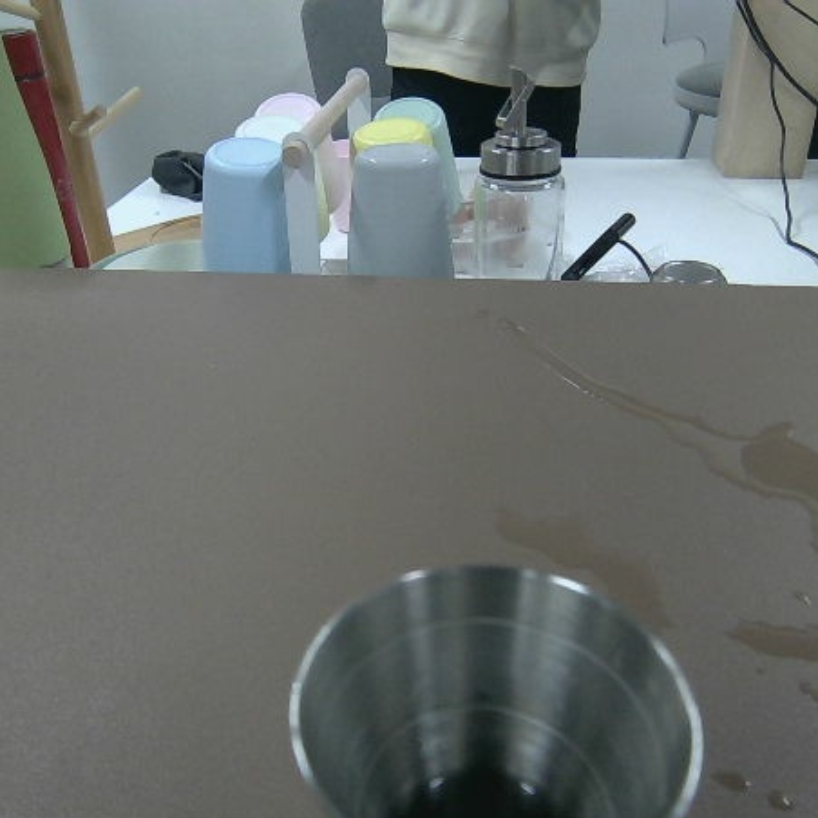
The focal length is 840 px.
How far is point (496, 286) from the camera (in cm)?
49.6
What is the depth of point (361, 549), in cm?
30.0
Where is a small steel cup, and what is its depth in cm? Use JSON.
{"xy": [487, 715], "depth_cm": 12.4}
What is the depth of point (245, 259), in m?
0.563
